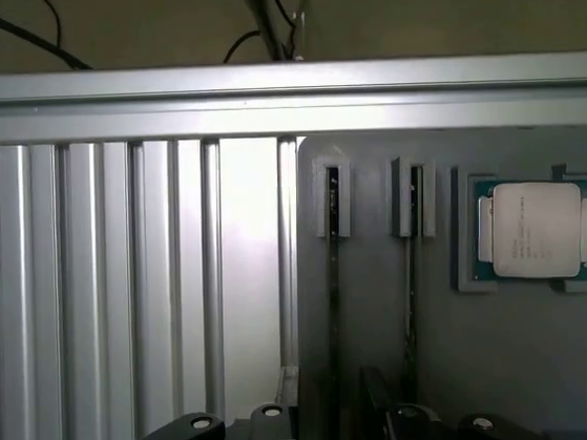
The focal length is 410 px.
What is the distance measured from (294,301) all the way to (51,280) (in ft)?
0.422

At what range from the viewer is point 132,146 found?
0.713 ft

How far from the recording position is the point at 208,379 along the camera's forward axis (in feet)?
0.695

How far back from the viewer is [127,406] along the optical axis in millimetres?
214

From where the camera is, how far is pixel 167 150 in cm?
21.3

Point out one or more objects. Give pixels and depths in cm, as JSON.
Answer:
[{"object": "silver processor chip", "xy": [536, 231], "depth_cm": 18.0}, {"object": "grey holder block", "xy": [530, 368], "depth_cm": 19.2}]

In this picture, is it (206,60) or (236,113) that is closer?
(236,113)

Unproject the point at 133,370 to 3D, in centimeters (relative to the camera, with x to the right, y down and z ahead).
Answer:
(-8.3, 7.8, 21.4)

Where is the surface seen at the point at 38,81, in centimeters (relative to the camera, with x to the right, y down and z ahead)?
(-13.4, -7.3, 21.7)

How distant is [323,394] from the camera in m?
0.195

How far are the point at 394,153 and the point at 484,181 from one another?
1.69 inches

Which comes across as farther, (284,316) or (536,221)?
(284,316)

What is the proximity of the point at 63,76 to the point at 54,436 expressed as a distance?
19.0cm

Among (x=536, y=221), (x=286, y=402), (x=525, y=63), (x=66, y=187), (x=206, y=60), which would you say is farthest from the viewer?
(x=206, y=60)

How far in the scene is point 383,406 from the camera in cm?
11.3

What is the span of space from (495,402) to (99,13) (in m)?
1.280

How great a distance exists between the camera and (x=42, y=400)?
0.714 ft

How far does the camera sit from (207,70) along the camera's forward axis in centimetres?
21.2
